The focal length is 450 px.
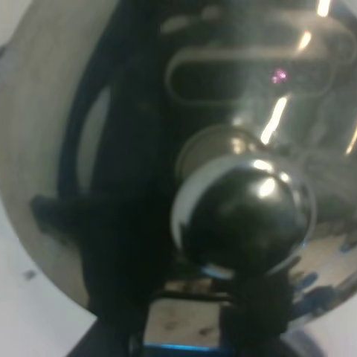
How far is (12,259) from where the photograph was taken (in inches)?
11.44

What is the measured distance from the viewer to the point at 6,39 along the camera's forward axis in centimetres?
25.6

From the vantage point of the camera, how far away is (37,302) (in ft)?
0.965

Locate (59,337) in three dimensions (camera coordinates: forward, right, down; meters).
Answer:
(0.296, -0.078, 0.104)

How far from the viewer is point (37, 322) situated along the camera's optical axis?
0.975ft

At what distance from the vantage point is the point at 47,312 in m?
0.294

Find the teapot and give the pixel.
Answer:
(58, 149)

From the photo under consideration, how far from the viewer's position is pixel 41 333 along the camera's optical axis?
298 millimetres

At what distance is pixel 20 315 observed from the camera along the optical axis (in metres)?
0.299

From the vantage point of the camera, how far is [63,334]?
11.61 inches
